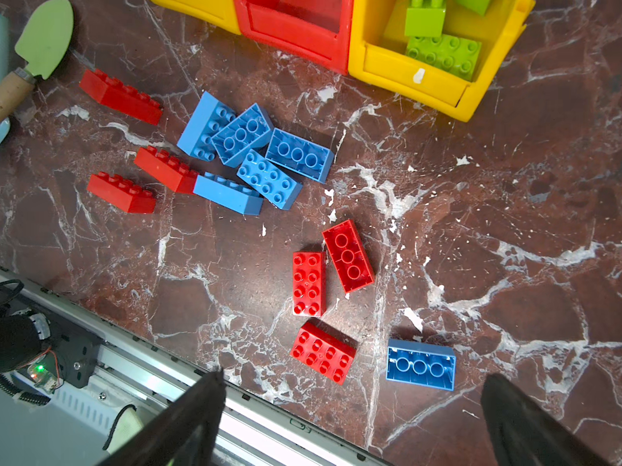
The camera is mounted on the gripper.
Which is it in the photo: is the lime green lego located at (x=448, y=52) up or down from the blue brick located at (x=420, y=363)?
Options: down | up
up

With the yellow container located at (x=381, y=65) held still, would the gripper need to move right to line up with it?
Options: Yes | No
Yes

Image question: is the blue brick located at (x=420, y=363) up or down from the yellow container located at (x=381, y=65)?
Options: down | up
down

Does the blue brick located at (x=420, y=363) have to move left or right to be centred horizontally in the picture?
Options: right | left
left

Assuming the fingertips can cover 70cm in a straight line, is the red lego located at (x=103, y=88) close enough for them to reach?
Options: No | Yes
Yes

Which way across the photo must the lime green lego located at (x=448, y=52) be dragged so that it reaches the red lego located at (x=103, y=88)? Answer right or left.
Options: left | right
left

